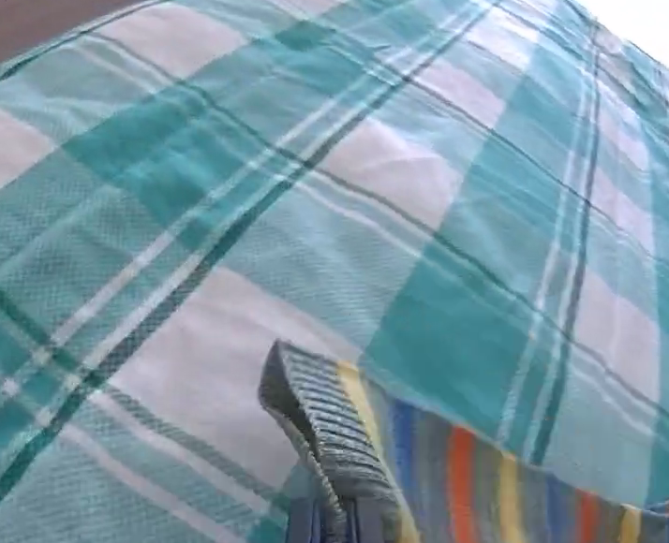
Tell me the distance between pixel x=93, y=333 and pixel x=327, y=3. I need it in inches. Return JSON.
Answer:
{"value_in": 15.1}
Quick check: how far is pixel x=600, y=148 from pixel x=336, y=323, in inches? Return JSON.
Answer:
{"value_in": 16.2}
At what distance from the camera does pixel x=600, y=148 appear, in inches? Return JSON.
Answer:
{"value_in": 20.6}
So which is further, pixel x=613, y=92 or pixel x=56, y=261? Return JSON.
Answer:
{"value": "pixel x=613, y=92"}
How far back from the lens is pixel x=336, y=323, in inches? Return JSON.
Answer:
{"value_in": 9.6}
